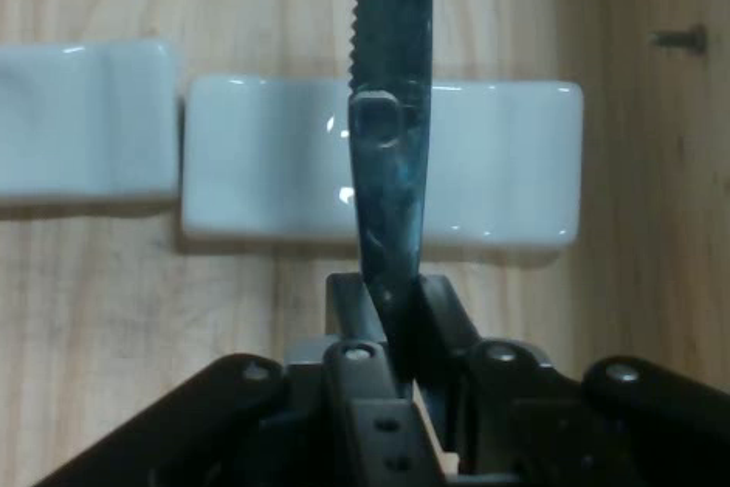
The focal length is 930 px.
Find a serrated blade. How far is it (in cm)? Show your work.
Pixel: (394, 0)
Opposite edges: (353, 63), (430, 66)
Size in the image = √((430 - 353)² + (66 - 63)²) = 77 px
Physical size ≈ 1.4 cm
Depth = focal length · physical size / size in the image = 930 · 1.4 / 77 = 16.9 cm
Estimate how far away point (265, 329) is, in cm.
26.7
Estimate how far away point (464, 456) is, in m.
0.14
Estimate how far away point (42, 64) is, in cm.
26.5
